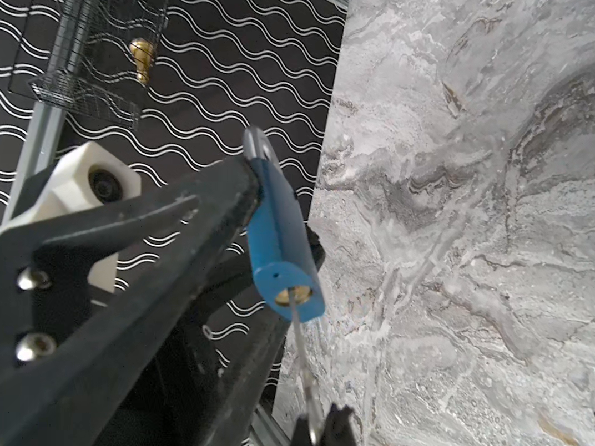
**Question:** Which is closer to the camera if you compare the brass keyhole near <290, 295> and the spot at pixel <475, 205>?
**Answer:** The brass keyhole near <290, 295>.

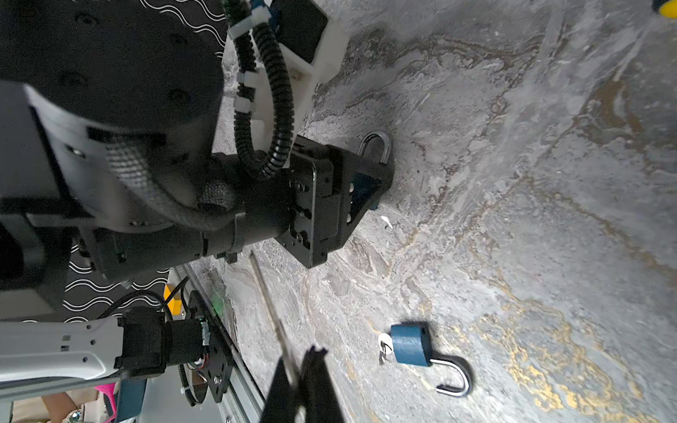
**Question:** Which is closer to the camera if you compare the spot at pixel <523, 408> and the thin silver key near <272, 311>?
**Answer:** The spot at pixel <523, 408>.

